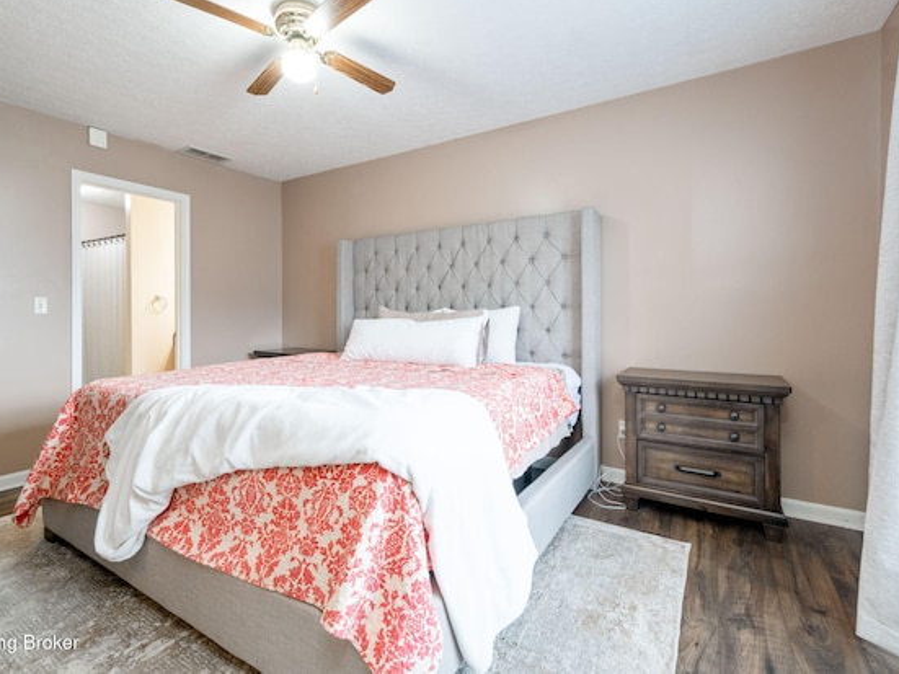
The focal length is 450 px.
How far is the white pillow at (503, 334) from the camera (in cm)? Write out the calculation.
Edge pixels: (505, 307), (503, 363)
Actual size: about 36.0 cm
Size in pixels = sqrt((505 - 503)^2 + (363 - 307)^2) = 56 px
Distance = focal length * actual size / size in pixels = 450 * 36.0 / 56 = 289.3 cm
